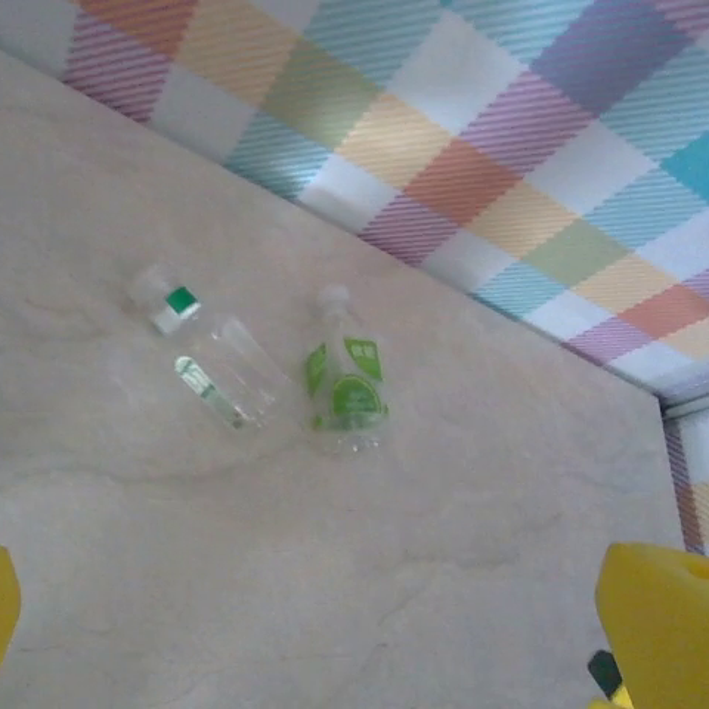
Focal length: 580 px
**Question:** which way to nudge the arm for the green cap at x=182, y=302, left or right
**Answer:** left

**Question:** How much approach distance remains between the fingertips and the green cap at x=182, y=302, in millimetres? Digits only.
**Answer:** 375

**Question:** Is the green label at x=347, y=387 further left than the gripper is? Answer yes or no.
**Answer:** No.

**Question:** From the tips of the fingers, how far forward along the approach axis is the green label at x=347, y=387, in millimetres? Digits only.
**Answer:** 382

